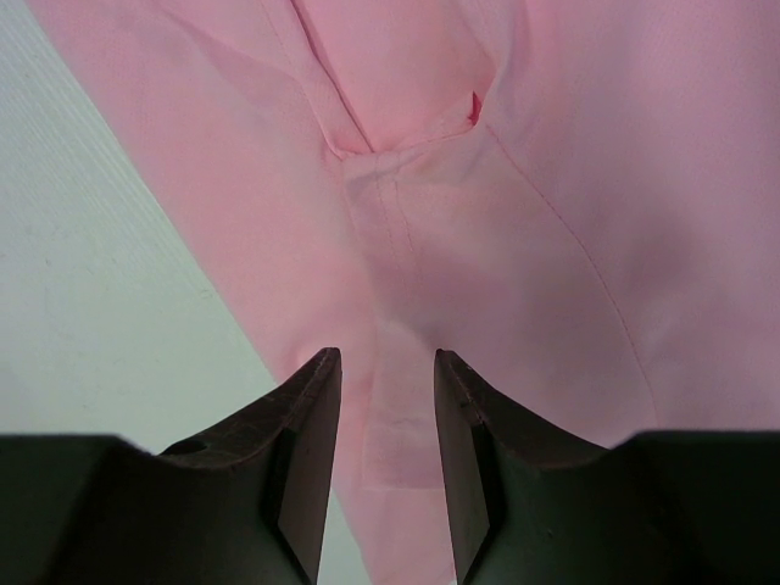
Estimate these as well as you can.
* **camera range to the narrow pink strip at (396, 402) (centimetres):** 21
